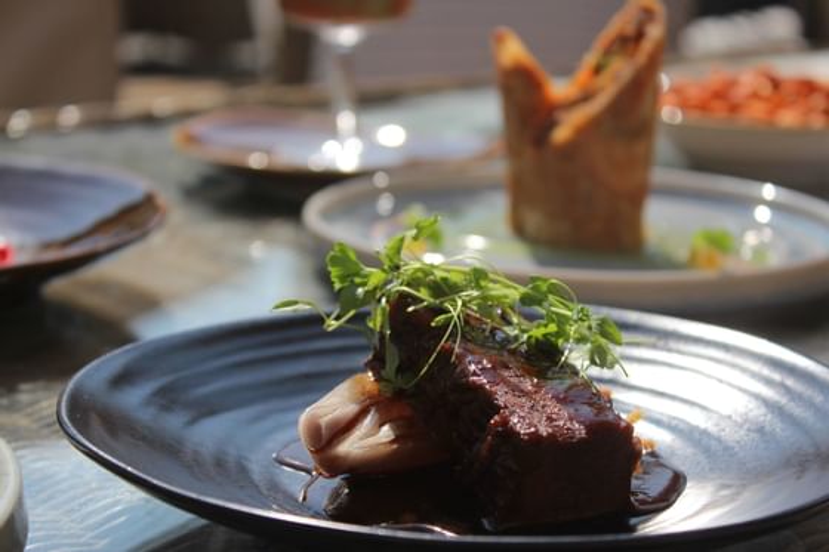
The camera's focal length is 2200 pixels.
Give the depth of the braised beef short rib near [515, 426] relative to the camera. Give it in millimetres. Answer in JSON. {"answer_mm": 680}
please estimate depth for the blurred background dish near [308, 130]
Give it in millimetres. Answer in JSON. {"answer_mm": 1382}
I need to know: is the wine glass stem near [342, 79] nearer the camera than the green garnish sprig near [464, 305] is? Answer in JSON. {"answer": false}
